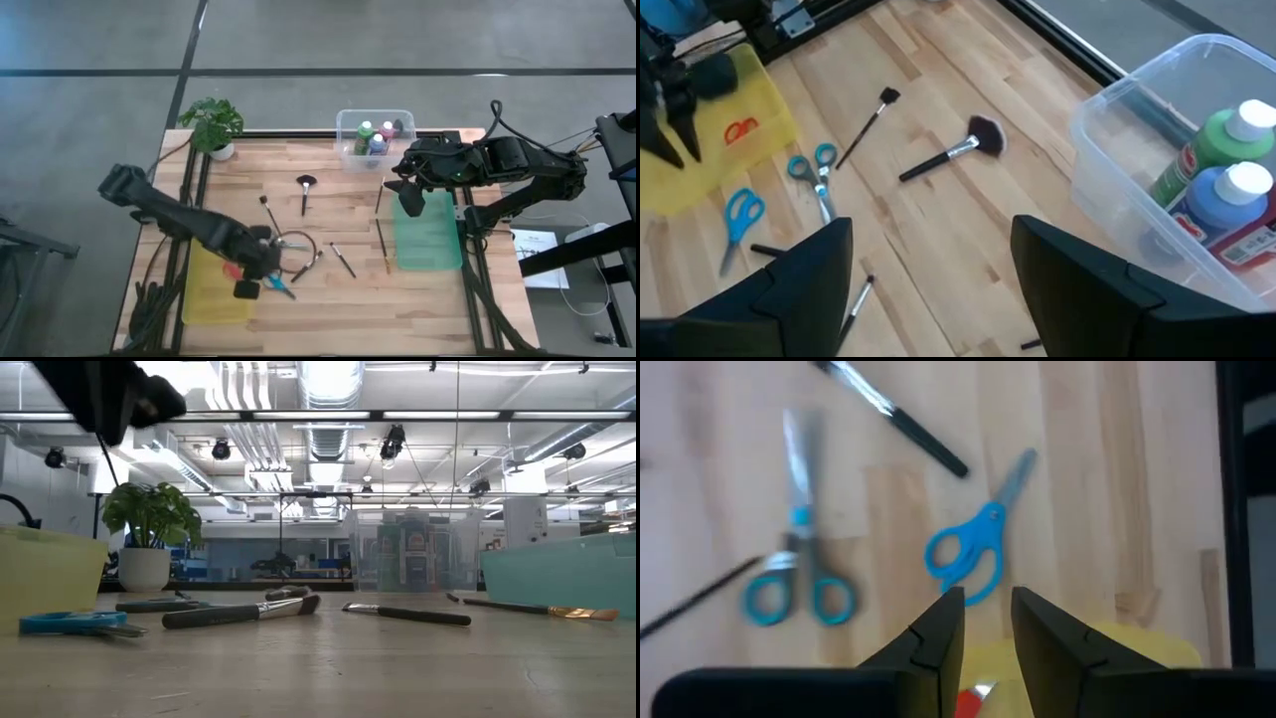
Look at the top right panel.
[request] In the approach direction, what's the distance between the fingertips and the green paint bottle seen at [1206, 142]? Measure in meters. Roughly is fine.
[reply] 0.23 meters
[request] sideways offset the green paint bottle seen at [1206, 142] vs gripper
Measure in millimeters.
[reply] 255 millimeters to the right
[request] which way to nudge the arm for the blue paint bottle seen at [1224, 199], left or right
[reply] Right
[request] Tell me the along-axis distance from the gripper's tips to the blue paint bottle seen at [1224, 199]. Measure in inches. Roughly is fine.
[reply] 7 inches
